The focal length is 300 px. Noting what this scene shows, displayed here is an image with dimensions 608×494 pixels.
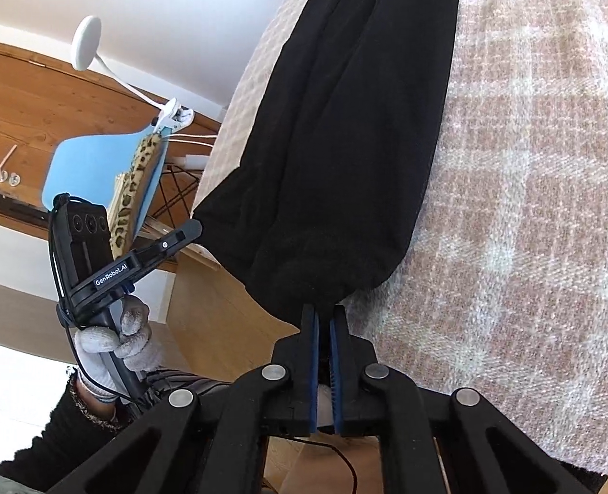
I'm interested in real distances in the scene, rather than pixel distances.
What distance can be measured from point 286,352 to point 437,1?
0.193 m

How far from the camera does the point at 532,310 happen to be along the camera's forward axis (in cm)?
7.9

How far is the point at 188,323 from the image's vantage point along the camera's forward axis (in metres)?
1.377

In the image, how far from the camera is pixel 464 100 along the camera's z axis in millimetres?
113

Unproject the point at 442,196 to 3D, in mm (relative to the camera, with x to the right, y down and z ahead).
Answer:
(61, -22, 118)

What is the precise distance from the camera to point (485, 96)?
104 millimetres

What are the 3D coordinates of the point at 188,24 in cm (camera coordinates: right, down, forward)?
(-42.8, -78.9, 77.6)

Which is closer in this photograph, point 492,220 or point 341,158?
point 492,220

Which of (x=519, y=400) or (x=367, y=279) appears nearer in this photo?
(x=519, y=400)

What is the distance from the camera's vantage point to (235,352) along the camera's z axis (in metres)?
0.964

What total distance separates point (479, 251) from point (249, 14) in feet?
3.129

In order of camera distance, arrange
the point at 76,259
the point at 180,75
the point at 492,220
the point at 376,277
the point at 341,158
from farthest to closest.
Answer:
the point at 180,75 > the point at 76,259 > the point at 341,158 > the point at 376,277 > the point at 492,220

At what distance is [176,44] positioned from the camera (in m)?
0.930

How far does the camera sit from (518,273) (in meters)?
0.086

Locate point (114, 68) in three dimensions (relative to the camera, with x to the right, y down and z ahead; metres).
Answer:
(-1.000, -0.911, 1.092)

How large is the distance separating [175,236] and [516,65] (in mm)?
311

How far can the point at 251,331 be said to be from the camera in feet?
3.002

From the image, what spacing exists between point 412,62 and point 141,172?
2.028 feet

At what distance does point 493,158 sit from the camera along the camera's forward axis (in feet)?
0.327

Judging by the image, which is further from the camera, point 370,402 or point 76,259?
point 76,259

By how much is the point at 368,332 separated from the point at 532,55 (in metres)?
0.160

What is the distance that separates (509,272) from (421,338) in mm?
47

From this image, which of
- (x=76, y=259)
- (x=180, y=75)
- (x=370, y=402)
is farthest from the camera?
(x=180, y=75)
